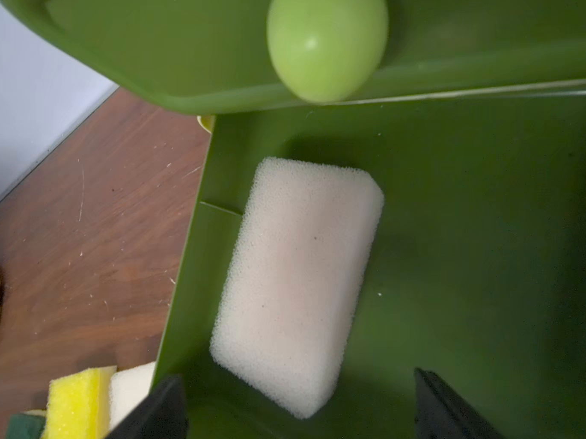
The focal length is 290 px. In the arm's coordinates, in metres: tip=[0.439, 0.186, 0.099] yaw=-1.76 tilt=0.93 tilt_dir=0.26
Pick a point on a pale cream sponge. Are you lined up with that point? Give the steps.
Pale cream sponge: at (315, 207)
Where the gripper would land if lowered vertically: (357, 369)
Offset right in the picture: about -0.007 m
Offset up in the picture: about 0.078 m
Picture right, in the arm's axes = (cos(yaw), sin(yaw)) = (cos(-1.76), sin(-1.76)) = (-0.188, -0.982)
Picture up, in the arm's axes = (-sin(yaw), cos(yaw)) = (0.982, -0.188)
Move = offset right * picture right + offset up * picture up = -0.007 * (-0.188, -0.982) + 0.078 * (0.982, -0.188) = (0.078, -0.008) m
New position = tip + move = (0.439, 0.186) + (0.078, -0.008) = (0.517, 0.178) m
Distance to move = sqrt(0.078^2 + (-0.008)^2) = 0.078 m
Lined up (within 0.02 m)? 0.078 >= 0.02, so no
